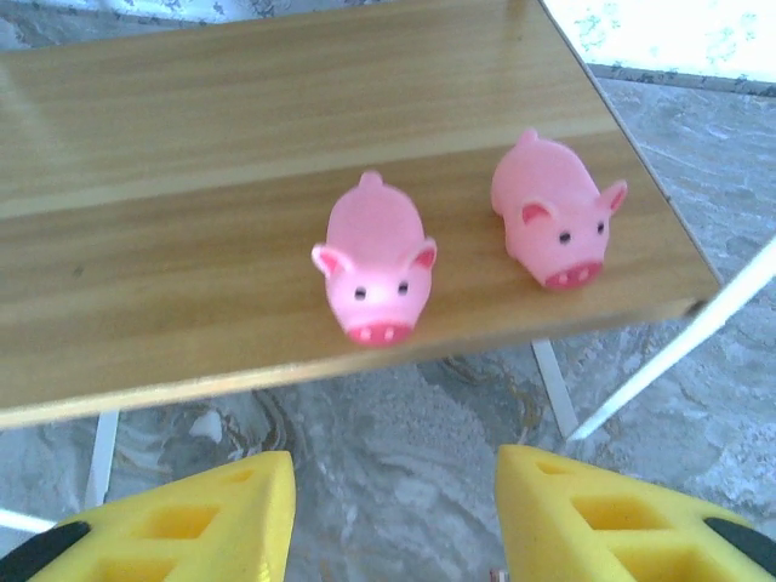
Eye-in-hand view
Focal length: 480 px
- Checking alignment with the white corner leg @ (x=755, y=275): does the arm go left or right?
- right
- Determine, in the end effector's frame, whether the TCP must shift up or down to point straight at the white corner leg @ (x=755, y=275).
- up
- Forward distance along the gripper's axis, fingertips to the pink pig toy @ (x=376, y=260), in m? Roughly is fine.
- 0.05 metres
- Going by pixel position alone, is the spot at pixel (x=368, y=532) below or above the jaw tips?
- below
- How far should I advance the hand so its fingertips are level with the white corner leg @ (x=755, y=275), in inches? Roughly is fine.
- 2 inches
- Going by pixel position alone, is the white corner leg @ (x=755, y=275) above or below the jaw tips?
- above
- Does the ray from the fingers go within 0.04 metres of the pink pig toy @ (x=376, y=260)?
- yes
